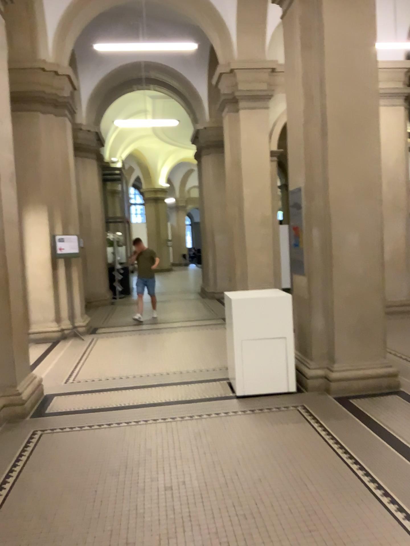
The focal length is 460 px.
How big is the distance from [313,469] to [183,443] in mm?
1020

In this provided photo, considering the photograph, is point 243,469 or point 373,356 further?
point 373,356

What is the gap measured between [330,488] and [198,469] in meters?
0.88

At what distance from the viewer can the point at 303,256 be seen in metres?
4.75

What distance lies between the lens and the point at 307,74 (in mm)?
4598

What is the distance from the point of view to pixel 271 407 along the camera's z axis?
4.23 metres

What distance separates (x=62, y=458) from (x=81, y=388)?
4.32ft

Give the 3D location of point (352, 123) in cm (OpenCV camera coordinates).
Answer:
(142, -143, 444)

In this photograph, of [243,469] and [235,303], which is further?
[235,303]

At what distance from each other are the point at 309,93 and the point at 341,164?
79 centimetres

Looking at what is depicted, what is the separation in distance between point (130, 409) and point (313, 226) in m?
2.54

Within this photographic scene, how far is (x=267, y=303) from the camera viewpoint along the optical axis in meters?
4.50

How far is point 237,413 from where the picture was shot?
13.5ft

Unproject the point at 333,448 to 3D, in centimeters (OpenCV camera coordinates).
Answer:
(93, 129, 334)

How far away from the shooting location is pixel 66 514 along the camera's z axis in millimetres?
2678

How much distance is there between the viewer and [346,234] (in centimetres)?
449

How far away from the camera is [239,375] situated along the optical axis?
4527 millimetres

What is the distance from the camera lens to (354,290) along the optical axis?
4.53 m

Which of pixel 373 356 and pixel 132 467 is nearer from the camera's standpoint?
pixel 132 467

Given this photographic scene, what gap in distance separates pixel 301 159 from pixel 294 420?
2632 millimetres

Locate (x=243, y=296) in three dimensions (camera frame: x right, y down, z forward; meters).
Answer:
(0.37, 0.25, 4.52)
